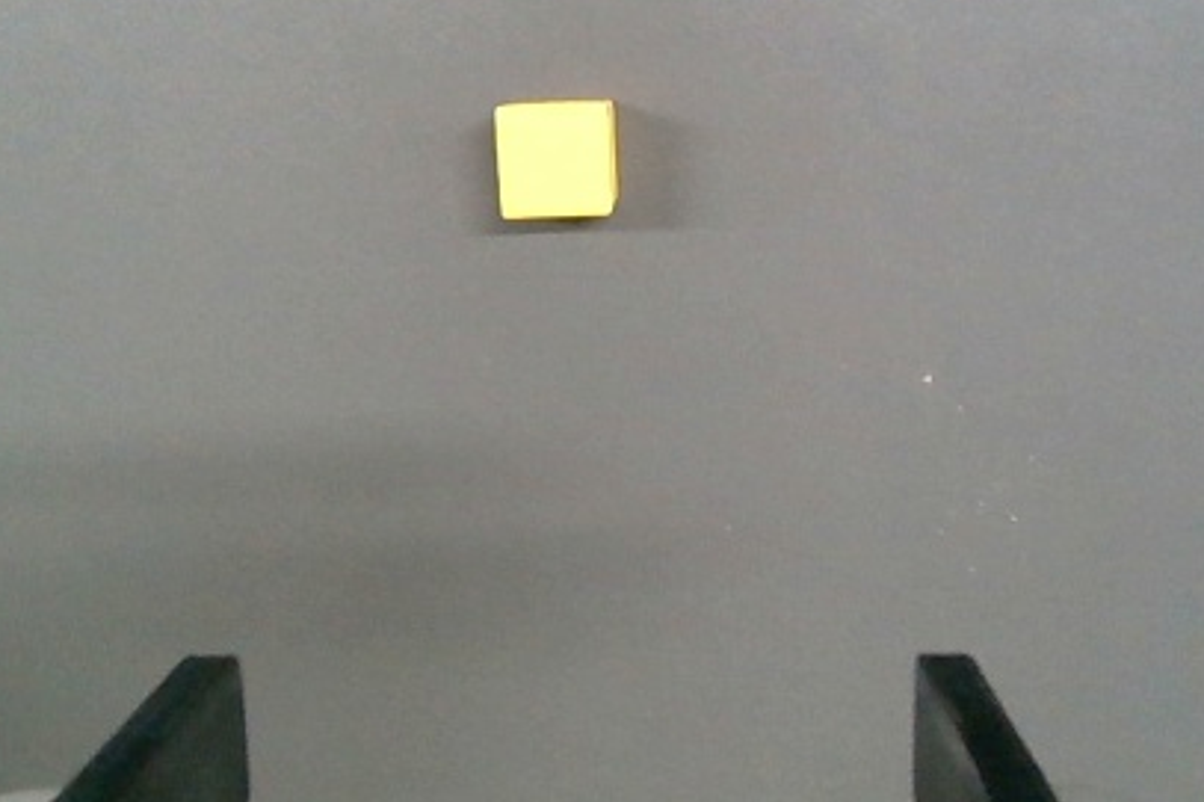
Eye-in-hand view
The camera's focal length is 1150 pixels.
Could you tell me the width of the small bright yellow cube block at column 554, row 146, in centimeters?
5.2 centimeters.

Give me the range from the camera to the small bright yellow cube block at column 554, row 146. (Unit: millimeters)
504 millimeters.

